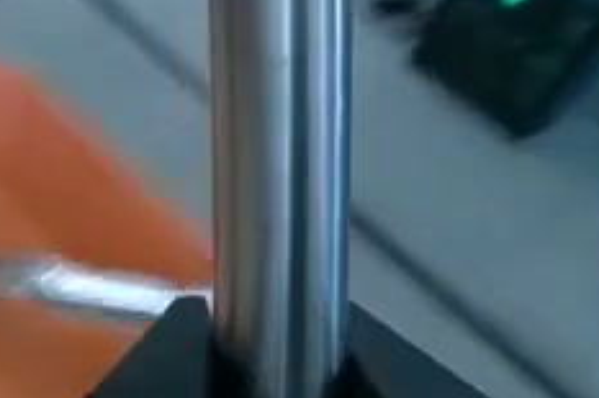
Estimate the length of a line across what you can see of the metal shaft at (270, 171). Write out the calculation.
Actual span ≈ 1.3 cm
Endpoints: (215, 172), (346, 171)
Span in pixels = √((346 - 215)² + (172 - 171)²) = 131 px
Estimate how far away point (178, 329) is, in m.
0.093
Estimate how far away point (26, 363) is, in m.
0.408
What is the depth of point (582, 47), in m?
2.552
